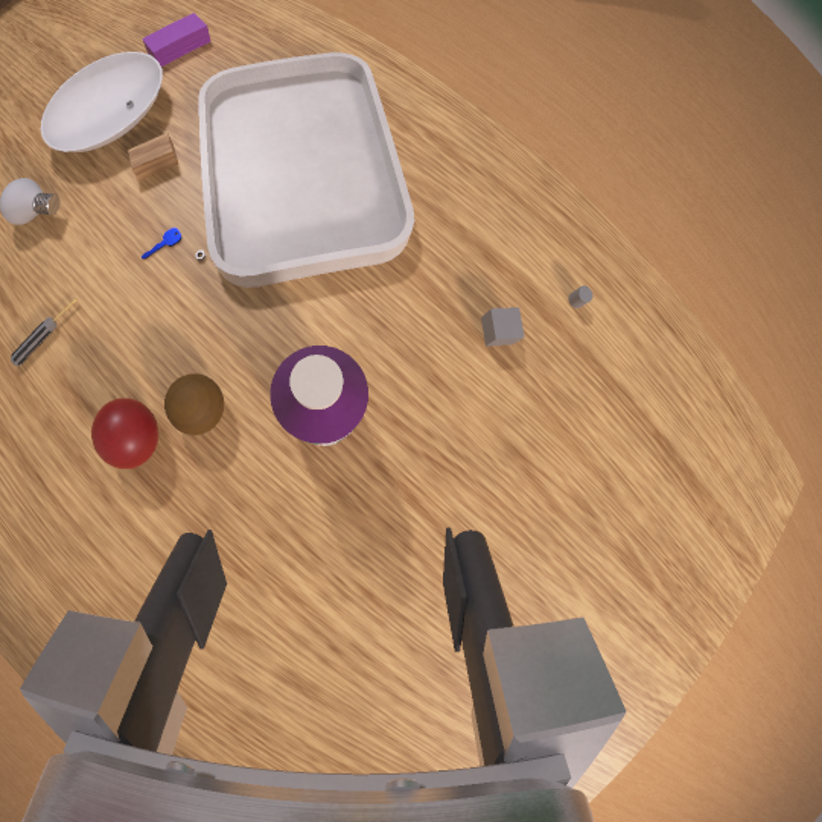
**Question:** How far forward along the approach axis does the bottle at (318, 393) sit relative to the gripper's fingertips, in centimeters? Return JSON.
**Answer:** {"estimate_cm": 14.2}

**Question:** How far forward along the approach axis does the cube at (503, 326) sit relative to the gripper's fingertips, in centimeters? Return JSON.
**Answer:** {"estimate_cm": 33.3}

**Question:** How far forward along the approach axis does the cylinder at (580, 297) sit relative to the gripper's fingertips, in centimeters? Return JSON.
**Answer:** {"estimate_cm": 36.6}

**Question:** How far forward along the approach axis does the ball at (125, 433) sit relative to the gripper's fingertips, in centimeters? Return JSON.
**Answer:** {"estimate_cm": 22.6}

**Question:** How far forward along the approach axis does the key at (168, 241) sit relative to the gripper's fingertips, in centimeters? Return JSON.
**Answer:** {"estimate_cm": 37.3}

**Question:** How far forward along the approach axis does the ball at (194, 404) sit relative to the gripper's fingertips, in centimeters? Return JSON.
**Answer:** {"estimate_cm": 25.0}

